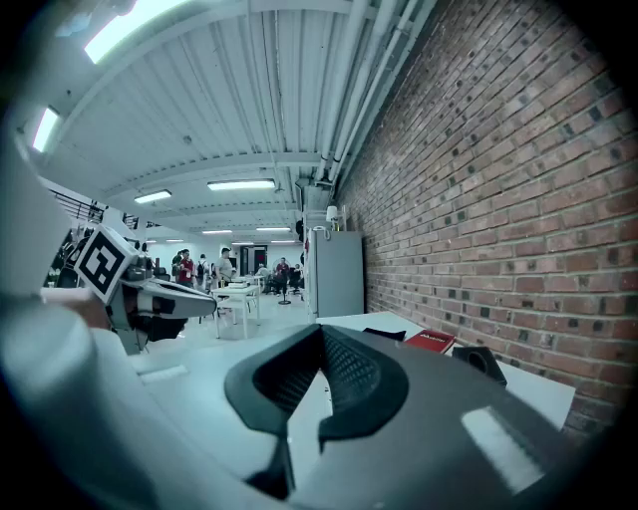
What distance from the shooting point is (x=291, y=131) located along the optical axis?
1.674 metres

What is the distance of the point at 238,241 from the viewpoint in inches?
163.85

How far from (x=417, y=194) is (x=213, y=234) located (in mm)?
5169

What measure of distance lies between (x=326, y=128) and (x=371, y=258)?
1395 millimetres

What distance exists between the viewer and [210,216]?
3910mm

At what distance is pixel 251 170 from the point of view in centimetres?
241.3

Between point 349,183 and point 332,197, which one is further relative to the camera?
point 332,197

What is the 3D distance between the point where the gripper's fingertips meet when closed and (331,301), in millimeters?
1412

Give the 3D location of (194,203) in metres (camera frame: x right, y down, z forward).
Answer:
(-3.554, -1.364, 3.360)

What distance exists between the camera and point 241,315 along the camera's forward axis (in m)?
3.154

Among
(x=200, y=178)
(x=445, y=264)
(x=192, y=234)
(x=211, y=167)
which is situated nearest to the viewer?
(x=445, y=264)

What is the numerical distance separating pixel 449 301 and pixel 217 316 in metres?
2.735

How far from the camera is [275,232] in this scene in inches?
166.19

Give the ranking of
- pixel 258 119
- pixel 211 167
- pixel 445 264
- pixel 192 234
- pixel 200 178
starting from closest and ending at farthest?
pixel 445 264 < pixel 258 119 < pixel 211 167 < pixel 200 178 < pixel 192 234

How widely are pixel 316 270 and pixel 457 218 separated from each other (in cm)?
117.7

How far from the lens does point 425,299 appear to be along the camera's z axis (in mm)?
752

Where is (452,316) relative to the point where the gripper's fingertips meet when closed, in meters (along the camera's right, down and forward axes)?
(0.630, 0.254, 0.450)

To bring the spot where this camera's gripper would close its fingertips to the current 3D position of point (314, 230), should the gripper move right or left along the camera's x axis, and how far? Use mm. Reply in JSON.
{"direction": "left", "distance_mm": 69}

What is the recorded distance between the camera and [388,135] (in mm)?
983

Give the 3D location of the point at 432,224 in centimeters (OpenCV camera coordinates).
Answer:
(59.4, -15.1, 70.2)

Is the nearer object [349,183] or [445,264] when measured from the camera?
[445,264]

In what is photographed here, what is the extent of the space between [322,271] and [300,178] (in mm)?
2128

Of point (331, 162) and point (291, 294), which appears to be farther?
point (291, 294)

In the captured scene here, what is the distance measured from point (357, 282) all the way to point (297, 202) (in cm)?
244.4

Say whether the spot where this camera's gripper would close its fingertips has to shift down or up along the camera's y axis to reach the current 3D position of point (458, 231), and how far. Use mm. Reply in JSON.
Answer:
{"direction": "up", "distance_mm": 147}

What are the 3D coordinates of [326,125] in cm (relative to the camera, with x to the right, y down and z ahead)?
(4.2, -125.7, 122.2)

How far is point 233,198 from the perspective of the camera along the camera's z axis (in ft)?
11.308
